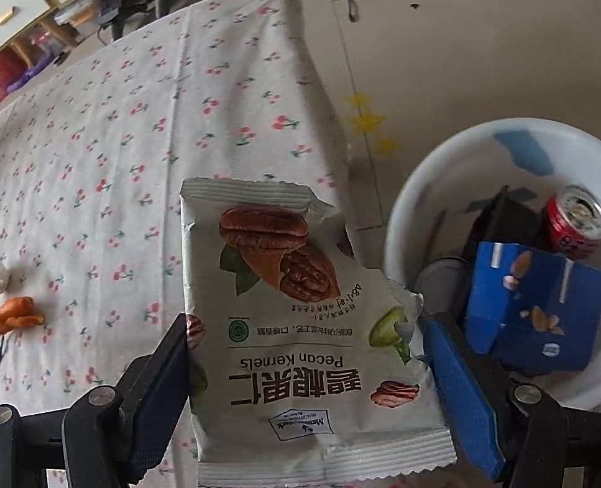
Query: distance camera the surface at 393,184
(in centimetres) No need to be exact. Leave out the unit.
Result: 56
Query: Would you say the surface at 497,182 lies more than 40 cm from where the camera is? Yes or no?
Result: no
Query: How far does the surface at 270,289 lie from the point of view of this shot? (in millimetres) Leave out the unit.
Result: 107
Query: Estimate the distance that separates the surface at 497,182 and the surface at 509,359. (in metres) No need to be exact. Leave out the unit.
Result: 0.14
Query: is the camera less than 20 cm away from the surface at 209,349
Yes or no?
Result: yes
